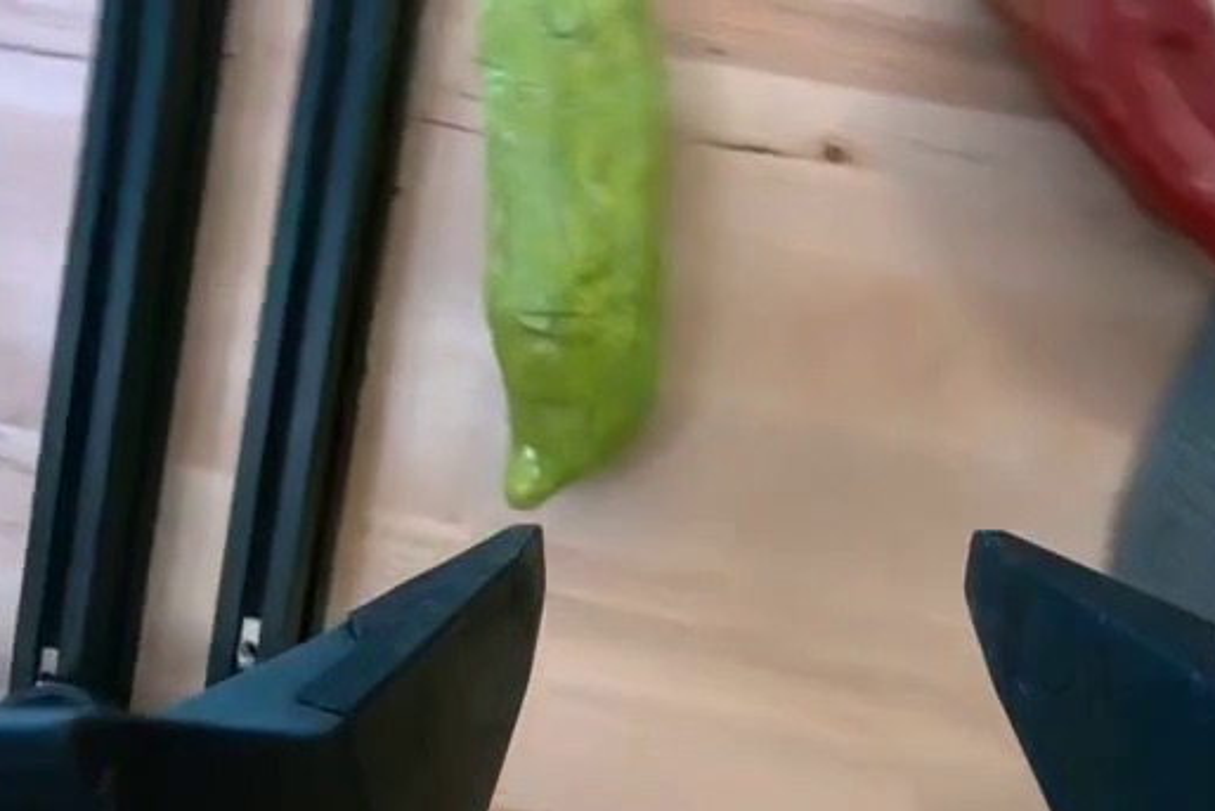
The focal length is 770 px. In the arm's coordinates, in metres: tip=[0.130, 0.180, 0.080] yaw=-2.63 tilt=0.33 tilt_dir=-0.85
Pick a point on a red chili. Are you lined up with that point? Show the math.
Red chili: pixel (1135, 60)
Going straight down, the gripper lands at: (767, 491)
Offset right in the image: about 0.077 m
Offset up in the image: about 0.096 m
Image right, in the arm's axes = (cos(yaw), sin(yaw)) = (cos(-2.63), sin(-2.63)) = (-0.872, -0.490)
Image up, in the arm's axes = (-sin(yaw), cos(yaw)) = (0.490, -0.872)
Move = offset right * image right + offset up * image up = 0.077 * (-0.872, -0.490) + 0.096 * (0.490, -0.872) = (-0.020, -0.121) m
Target = tip + move = (0.130, 0.180) + (-0.020, -0.121) = (0.110, 0.059) m
Distance to move = sqrt((-0.020)^2 + (-0.121)^2) = 0.123 m
Lined up (within 0.02 m)? 0.123 >= 0.02, so no
